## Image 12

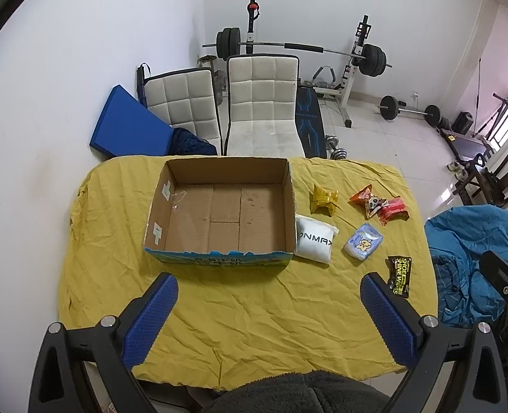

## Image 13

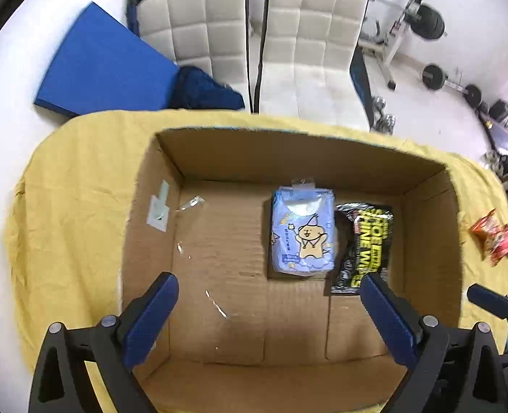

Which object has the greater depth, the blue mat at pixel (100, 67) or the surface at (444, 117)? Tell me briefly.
My answer is the surface at (444, 117).
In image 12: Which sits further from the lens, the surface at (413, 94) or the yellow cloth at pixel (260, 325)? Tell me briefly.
the surface at (413, 94)
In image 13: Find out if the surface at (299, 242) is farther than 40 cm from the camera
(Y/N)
N
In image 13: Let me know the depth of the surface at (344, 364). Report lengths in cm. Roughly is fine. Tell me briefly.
Somewhere near 21 cm.
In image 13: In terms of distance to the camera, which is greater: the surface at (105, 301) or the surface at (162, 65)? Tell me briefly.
The surface at (162, 65) is the farther one.
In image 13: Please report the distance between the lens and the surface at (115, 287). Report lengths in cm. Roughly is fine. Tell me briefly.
24 cm or so.
